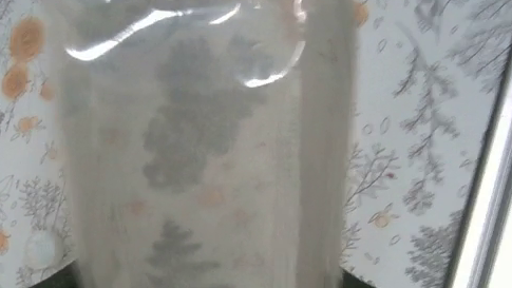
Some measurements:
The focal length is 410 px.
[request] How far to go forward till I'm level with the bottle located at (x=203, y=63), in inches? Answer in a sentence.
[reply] Along the tool axis, the bottle located at (x=203, y=63) sits beyond the tool tip by 7.3 in.
